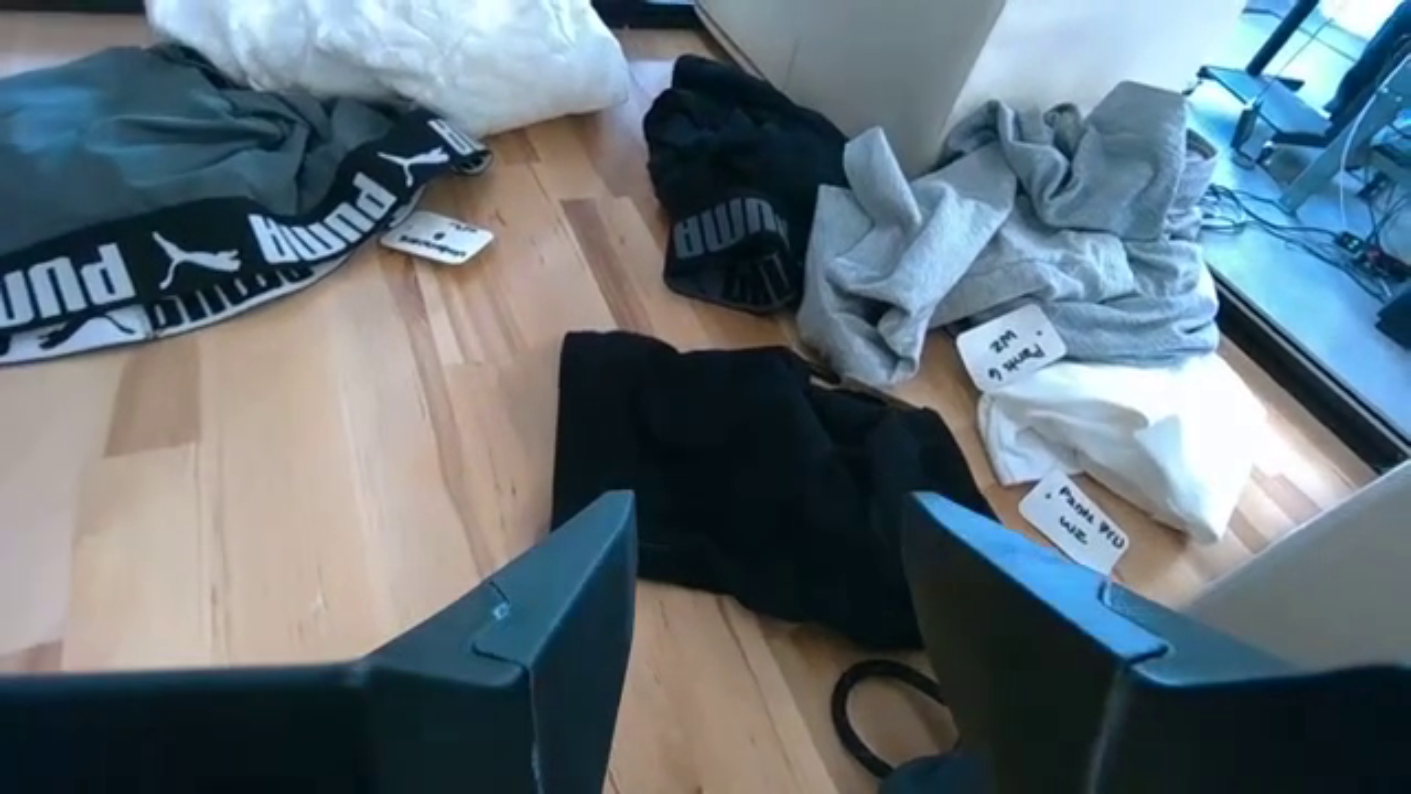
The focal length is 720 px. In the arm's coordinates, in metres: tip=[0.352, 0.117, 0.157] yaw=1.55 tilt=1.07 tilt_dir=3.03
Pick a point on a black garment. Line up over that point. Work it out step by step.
Black garment: pixel (750, 486)
Going straight down, the gripper lands at: (656, 781)
Error right in the picture ~ 0.028 m
Error up in the picture ~ 0.103 m
Picture right, in the arm's axes = (cos(yaw), sin(yaw)) = (cos(1.55), sin(1.55)) = (0.021, 1.000)
Picture up, in the arm's axes = (-sin(yaw), cos(yaw)) = (-1.000, 0.021)
Move = error right * picture right + error up * picture up = 0.028 * (0.021, 1.000) + 0.103 * (-1.000, 0.021) = (-0.102, 0.030) m
New position = tip + move = (0.352, 0.117) + (-0.102, 0.030) = (0.250, 0.147) m
Length of the move = sqrt((-0.102)**2 + 0.030**2) = 0.106 m
Lined up before the move (within 0.02 m)? 0.106 >= 0.02, so no
